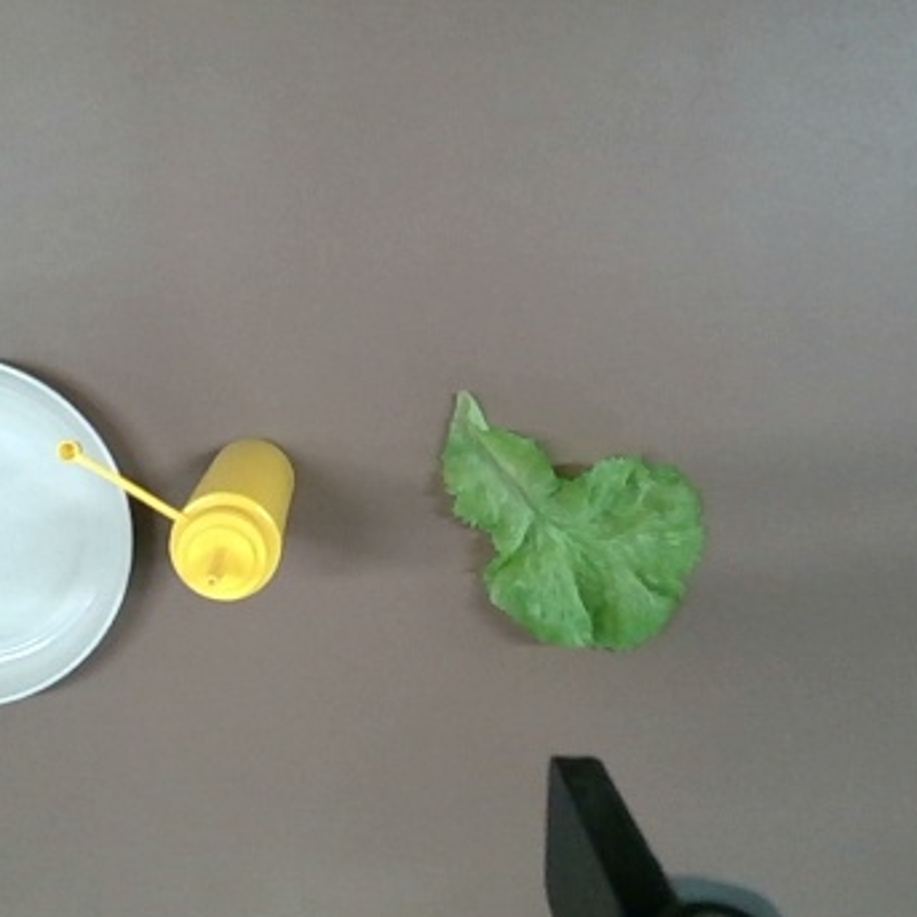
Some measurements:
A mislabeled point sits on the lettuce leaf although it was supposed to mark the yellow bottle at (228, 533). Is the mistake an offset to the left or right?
right
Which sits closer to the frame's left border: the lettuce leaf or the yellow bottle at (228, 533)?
the yellow bottle
